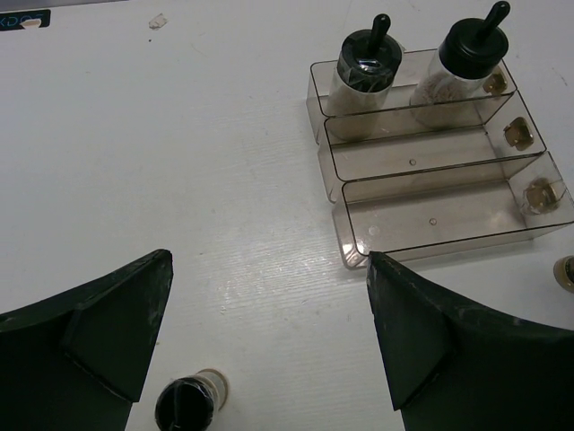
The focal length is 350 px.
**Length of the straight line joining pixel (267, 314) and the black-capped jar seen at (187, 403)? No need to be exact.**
138 millimetres

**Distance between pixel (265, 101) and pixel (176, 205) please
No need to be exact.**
178 millimetres

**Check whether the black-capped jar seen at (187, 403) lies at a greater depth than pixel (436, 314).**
Yes

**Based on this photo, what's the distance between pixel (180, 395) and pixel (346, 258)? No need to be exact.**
219 millimetres

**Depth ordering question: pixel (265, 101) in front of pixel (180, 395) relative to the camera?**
No

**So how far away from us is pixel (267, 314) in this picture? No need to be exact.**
368 millimetres

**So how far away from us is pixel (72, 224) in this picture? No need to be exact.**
398 millimetres

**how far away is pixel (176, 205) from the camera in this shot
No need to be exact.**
409 millimetres

